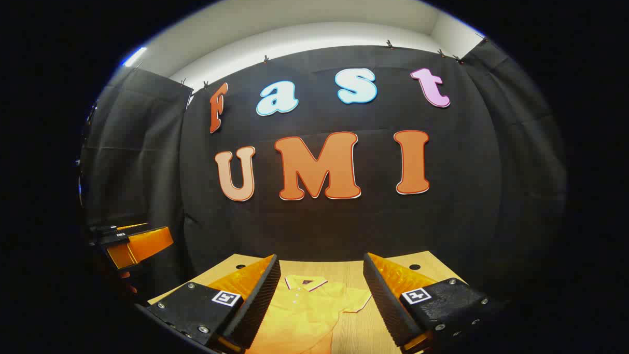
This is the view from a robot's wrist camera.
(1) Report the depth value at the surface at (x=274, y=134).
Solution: It's 72.5cm away.
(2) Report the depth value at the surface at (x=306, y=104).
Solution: It's 69.4cm away.
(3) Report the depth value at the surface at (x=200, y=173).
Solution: It's 74.9cm away.
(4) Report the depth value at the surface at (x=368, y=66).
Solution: It's 62.3cm away.
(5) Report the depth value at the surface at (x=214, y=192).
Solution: It's 78.2cm away.
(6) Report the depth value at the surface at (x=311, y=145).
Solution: It's 68.9cm away.
